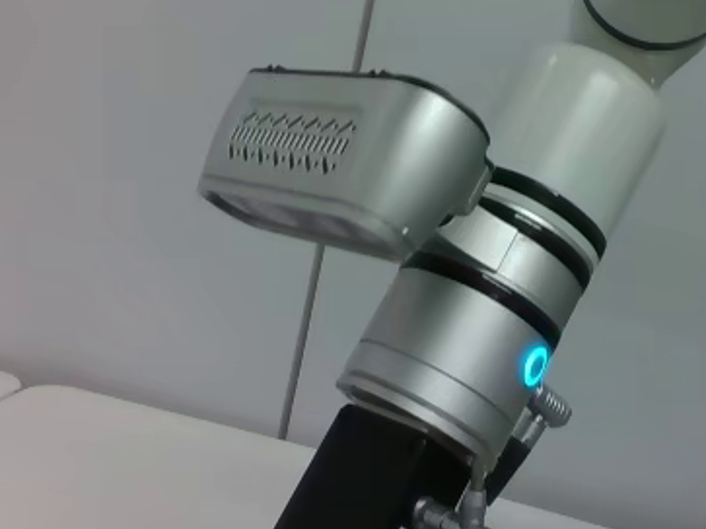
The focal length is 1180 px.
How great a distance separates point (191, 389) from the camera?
0.854 m

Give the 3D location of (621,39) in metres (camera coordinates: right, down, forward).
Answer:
(0.097, -0.081, 0.421)

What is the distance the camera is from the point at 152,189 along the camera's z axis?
2.748 feet

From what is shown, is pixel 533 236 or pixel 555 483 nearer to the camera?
pixel 533 236

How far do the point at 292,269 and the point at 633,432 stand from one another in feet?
0.840

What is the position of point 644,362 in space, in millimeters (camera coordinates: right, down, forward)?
(194, 66, 783)

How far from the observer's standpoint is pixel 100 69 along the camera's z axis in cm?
83.1

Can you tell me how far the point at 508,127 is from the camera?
41.7cm

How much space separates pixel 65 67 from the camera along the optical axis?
32.91 inches

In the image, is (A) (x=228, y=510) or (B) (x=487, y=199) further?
(A) (x=228, y=510)

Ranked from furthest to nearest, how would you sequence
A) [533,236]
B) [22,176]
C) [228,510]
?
1. [22,176]
2. [228,510]
3. [533,236]

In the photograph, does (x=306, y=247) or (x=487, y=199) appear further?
(x=306, y=247)

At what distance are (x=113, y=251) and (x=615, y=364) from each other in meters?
0.357

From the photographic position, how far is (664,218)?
765mm

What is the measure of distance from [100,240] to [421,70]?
0.258m

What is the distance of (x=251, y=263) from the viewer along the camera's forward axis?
32.71 inches

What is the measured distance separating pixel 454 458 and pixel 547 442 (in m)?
0.434

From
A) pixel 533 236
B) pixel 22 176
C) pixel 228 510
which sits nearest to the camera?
pixel 533 236

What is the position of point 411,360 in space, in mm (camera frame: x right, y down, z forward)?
(19, 31, 388)

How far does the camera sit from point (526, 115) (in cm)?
41.5

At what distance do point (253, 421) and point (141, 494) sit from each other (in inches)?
5.85

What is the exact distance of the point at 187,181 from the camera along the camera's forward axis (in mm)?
831

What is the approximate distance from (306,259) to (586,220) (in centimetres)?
43.3
